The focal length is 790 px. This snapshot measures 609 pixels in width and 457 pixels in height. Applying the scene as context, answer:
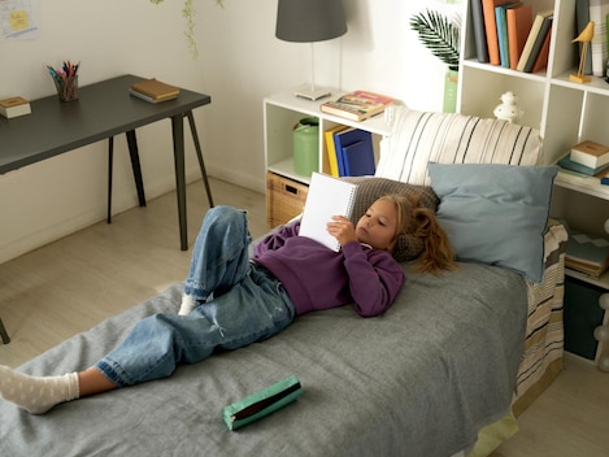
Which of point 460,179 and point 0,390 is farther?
point 460,179

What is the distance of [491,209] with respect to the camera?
95.6 inches

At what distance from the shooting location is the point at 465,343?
6.98 feet

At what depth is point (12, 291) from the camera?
3.27m

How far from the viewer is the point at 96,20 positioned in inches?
140

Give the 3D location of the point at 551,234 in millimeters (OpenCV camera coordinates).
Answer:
(793, 19, 2537)

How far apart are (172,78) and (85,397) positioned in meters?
2.40

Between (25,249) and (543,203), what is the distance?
229cm

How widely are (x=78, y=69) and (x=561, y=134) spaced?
2079mm

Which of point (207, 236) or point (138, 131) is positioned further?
point (138, 131)

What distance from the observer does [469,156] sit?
2627 millimetres

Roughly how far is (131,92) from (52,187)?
596 mm

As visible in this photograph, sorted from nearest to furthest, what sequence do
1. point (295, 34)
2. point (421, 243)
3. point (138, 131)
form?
point (421, 243) < point (295, 34) < point (138, 131)

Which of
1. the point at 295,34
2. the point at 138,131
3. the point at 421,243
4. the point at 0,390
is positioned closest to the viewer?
the point at 0,390

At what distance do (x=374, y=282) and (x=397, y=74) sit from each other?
4.75 ft

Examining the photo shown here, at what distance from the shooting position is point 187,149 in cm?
421

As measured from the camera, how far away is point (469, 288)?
229 cm

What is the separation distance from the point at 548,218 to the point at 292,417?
1.26m

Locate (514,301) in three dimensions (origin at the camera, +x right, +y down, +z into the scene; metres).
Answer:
(0.62, 0.22, 2.33)

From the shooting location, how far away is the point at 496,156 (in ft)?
8.49

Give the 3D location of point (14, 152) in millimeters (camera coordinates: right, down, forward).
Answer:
(-1020, -268, 2799)

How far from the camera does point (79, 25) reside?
137 inches

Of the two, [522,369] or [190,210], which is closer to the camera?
[522,369]
